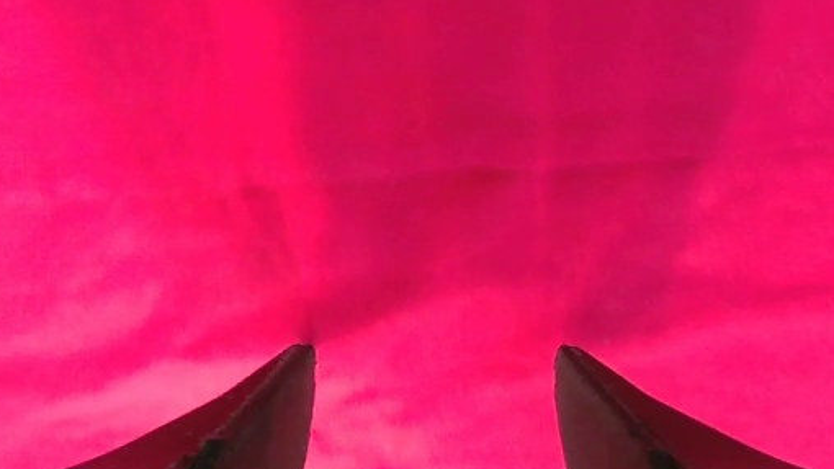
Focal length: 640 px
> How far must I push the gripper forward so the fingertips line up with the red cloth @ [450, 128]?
Around 2.0 centimetres
